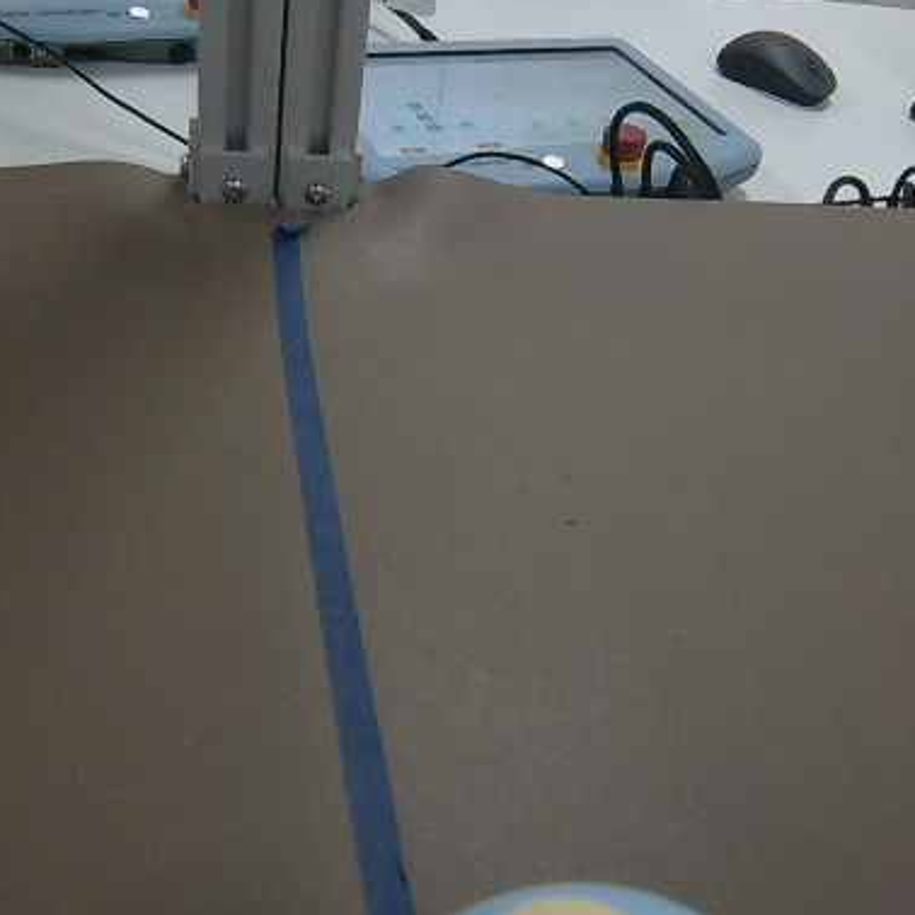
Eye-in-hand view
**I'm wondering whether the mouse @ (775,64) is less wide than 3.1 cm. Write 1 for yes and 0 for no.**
0

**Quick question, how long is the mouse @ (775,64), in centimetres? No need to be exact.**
about 10 cm

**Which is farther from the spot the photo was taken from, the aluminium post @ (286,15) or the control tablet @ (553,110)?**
the control tablet

